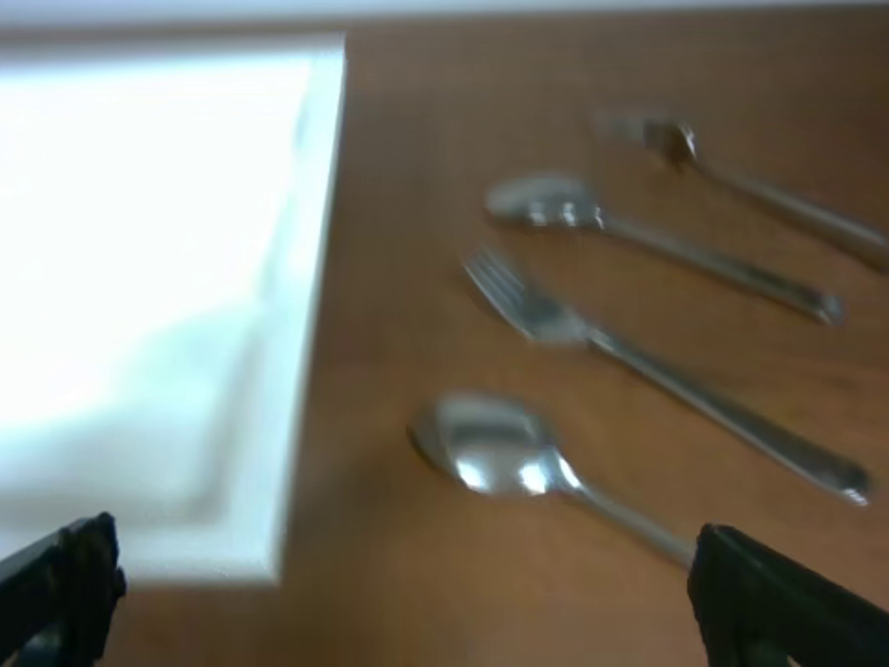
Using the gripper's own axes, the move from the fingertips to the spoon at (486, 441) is 3.5 centimeters to the right, 7.6 centimeters down and 14.0 centimeters forward.
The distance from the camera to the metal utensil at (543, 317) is 29.9 centimeters.
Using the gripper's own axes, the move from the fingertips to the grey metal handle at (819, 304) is 20.7 centimeters to the right, 4.0 centimeters down and 20.4 centimeters forward.
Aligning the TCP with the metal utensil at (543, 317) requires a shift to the right.
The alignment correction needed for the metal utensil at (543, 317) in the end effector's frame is 7.0 centimeters to the right and 4.7 centimeters down.
